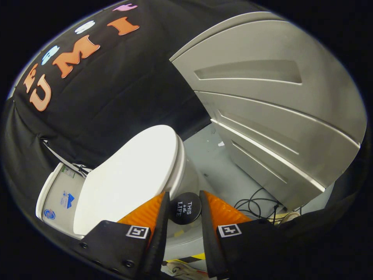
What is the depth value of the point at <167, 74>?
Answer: roughly 763 millimeters
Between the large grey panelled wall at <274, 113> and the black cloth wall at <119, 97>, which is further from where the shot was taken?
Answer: the black cloth wall
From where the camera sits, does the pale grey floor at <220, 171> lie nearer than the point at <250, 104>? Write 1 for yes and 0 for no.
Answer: 0
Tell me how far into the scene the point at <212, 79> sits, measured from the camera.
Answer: roughly 226 millimeters
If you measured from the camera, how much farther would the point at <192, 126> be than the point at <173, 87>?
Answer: roughly 234 millimeters
